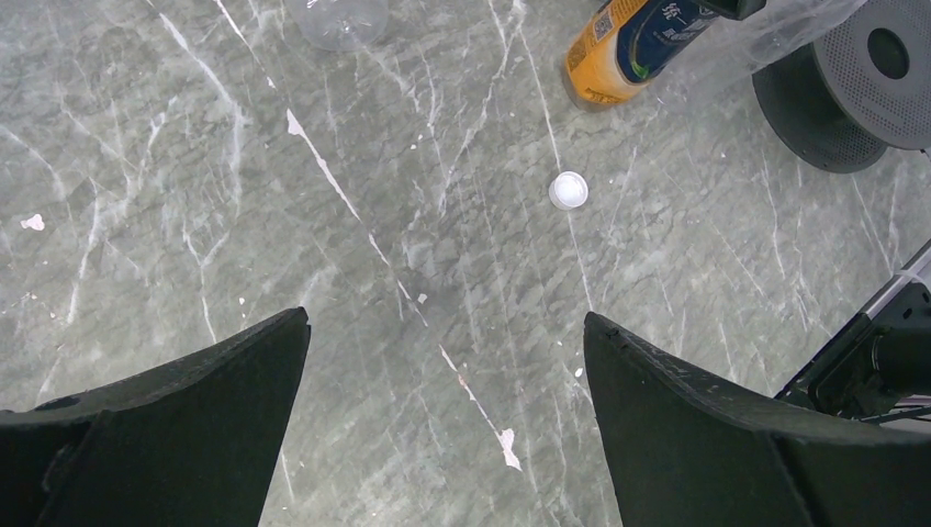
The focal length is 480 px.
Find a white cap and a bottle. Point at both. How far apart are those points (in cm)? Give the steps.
White cap: pixel (567, 187), depth ≈ 40.4 cm
Bottle: pixel (340, 24), depth ≈ 37.8 cm
Difference in the image plane ≈ 22.5 cm
Depth difference = 40.4 - 37.8 = 2.6 cm
Total distance = sqrt(difference in the image plane^2 + depth difference^2) = sqrt(22.5^2 + 2.6^2) = 22.6 cm
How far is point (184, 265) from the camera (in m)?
0.324
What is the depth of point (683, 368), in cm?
10.1
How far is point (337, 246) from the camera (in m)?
0.354
